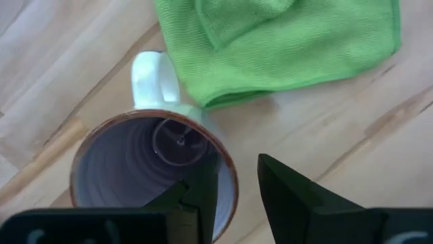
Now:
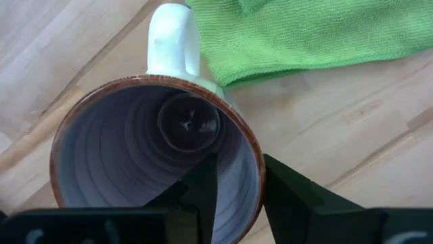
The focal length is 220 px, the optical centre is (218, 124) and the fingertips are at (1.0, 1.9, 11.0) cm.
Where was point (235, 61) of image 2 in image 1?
[211, 85]
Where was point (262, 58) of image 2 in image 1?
[234, 82]
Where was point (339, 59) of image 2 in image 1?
[299, 81]
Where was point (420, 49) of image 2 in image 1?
[364, 70]
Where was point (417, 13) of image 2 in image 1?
[356, 41]
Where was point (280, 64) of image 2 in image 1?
[250, 86]
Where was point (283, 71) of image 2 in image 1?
[253, 92]
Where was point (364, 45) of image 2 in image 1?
[318, 69]
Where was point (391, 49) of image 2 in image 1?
[340, 70]
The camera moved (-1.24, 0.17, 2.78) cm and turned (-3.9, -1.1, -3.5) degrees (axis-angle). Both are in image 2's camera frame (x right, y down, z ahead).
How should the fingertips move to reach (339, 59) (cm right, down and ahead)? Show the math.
Same point in image 1: (299, 81)
Lens distortion: small
Corrected for the turn = (299, 81) rotated by (3.9, 1.1, 3.5) degrees = (308, 70)
Shift in x = 308 - 339 = -31 px
Pixels from centre = 308 - 218 = 90 px
Depth = (focal length * move right - pixels from centre * move ahead) / shift = (220 * (-1.24) - 90 * 2.78) / (-31) = (-272.8 - 250.2) / (-31) = -523 / (-31) = 16.9 cm
Right of the camera = (x - centre x) * depth / focal length = (339 - 218) * 16.9 / 220 = 9.3 cm
Down from the camera = (y - centre y) * depth / focal length = (59 - 124) * 16.9 / 220 = -5.0 cm
Offset = (right, down, depth) - fingertips = (9.3, -5.0, 16.9) - (1.0, 1.9, 11.0) = (8.3, -6.9, 5.9) cm
Between the fingers? no
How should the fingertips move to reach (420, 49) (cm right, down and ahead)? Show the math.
Same point in image 1: (364, 70)
Lens distortion: small
Corrected for the turn = (364, 70) rotated by (3.9, 1.1, 3.5) degrees = (376, 63)
Shift in x = 376 - 420 = -44 px
Pixels from centre = 376 - 218 = 158 px
Depth = (focal length * move right - pixels from centre * move ahead) / shift = (220 * (-1.24) - 158 * 2.78) / (-44) = (-272.8 - 439.24) / (-44) = -712.04 / (-44) = 16.2 cm
Right of the camera ≈ 15.1 cm
Down from the camera ≈ -5.5 cm
Offset = (right, down, depth) - fingertips = (15.1, -5.5, 16.2) - (1.0, 1.9, 11.0) = (14.1, -7.4, 5.2) cm
Between the fingers? no
